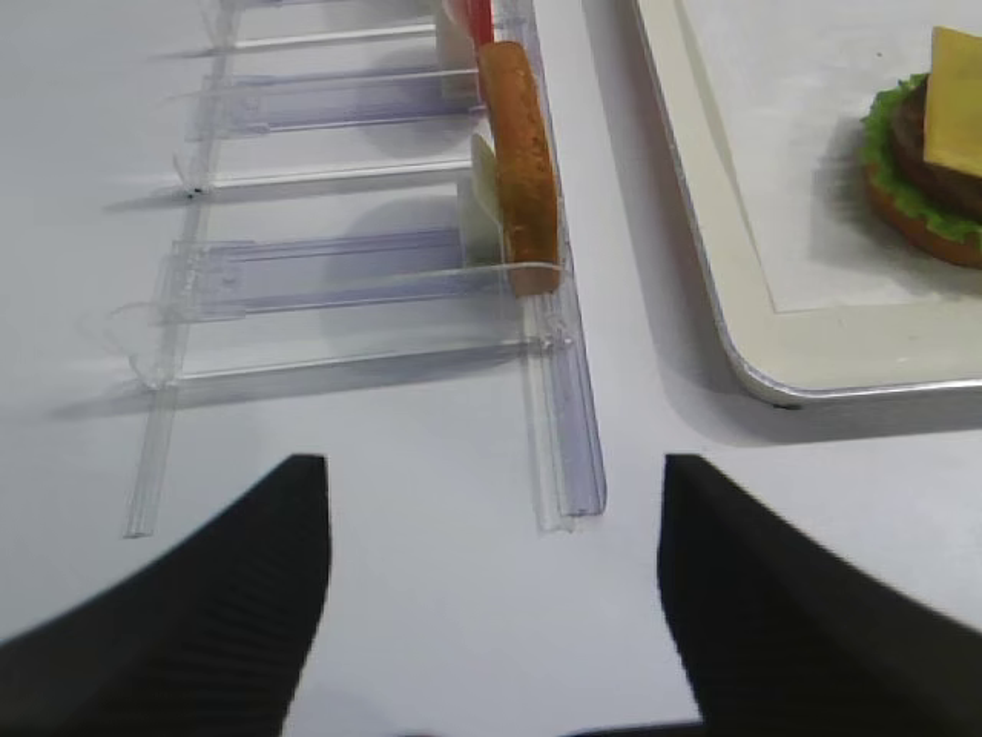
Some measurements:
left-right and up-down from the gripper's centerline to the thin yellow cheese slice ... right by 188 mm; up by 35 mm
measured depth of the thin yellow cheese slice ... 307 mm
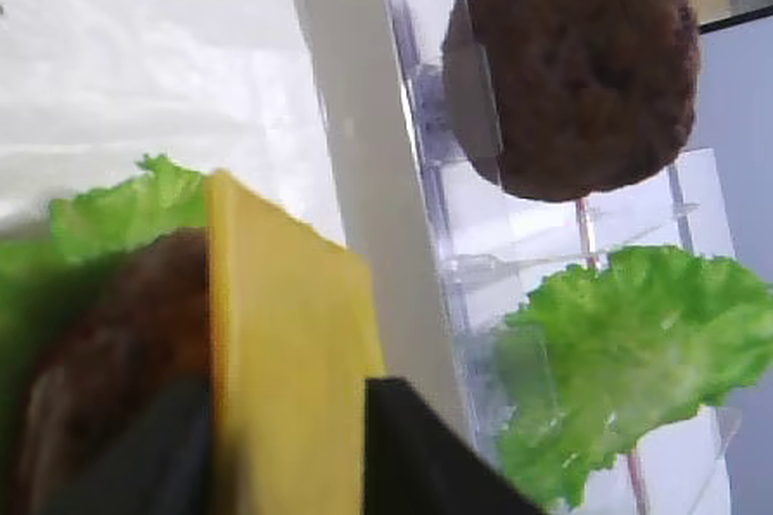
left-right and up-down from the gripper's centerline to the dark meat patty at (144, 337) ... left by 24 mm; up by 7 mm
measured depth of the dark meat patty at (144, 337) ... 135 mm
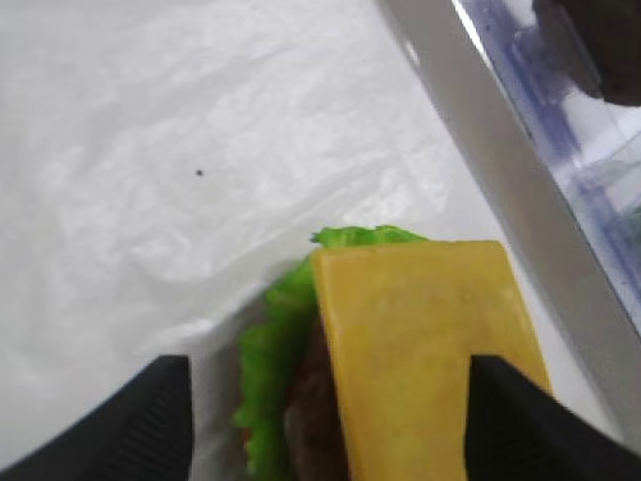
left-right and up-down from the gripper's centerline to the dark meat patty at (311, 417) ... left by 5 mm; down by 28 mm
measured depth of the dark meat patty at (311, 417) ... 162 mm
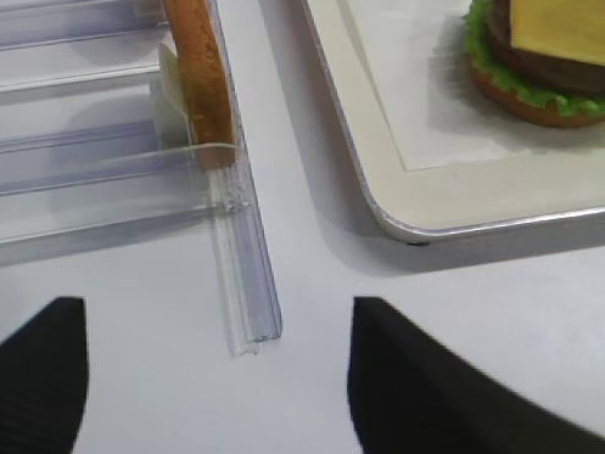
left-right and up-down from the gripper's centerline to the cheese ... right by 182 mm; up by 47 mm
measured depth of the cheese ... 318 mm
